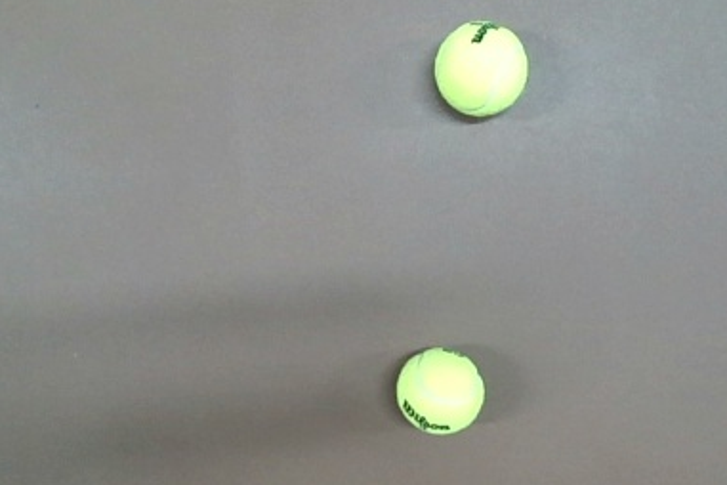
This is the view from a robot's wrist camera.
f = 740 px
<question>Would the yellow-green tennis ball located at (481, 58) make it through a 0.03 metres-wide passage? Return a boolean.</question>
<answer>False</answer>
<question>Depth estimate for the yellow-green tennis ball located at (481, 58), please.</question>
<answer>0.524 metres.</answer>
